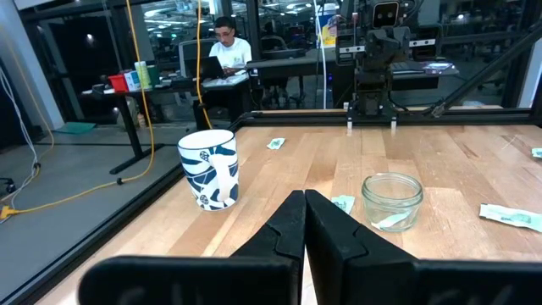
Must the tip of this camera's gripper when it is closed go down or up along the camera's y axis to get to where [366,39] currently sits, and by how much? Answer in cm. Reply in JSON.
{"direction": "up", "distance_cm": 23.6}

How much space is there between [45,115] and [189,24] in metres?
2.662

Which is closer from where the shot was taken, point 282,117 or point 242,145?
point 242,145

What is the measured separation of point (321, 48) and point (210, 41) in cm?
204.5

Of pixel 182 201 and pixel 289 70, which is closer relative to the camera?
pixel 182 201

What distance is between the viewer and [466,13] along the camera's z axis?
3127 mm

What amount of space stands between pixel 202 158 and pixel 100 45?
4.477m

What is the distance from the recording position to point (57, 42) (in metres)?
3.905

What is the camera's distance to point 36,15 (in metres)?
3.777

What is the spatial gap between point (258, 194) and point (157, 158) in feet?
9.458

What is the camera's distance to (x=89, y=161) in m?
3.194

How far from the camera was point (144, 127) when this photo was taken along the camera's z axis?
150.99 inches

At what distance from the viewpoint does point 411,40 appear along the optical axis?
508mm

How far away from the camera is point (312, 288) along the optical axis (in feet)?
0.895

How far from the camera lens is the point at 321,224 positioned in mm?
78

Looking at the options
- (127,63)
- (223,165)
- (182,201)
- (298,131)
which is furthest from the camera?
(127,63)

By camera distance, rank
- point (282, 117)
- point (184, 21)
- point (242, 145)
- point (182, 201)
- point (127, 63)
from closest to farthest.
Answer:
1. point (182, 201)
2. point (242, 145)
3. point (282, 117)
4. point (184, 21)
5. point (127, 63)

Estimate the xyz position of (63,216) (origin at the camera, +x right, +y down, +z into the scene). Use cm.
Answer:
(-166.6, 48.2, 214.6)

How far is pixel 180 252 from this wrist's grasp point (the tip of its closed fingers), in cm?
28.5

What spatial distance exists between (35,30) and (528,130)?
5401 millimetres

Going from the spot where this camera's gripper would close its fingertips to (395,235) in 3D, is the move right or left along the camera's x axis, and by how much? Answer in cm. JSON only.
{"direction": "right", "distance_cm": 13.9}

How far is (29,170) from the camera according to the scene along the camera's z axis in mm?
3095

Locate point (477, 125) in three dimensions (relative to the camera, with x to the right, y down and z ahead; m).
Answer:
(0.486, -0.071, 0.649)

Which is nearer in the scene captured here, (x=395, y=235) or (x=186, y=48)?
(x=395, y=235)

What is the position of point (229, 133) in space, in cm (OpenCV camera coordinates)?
(-6.7, -3.4, 42.2)

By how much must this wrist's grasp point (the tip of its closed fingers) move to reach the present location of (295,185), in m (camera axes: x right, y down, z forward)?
(0.028, 0.032, 0.364)

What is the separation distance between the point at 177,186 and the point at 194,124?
3.448 meters
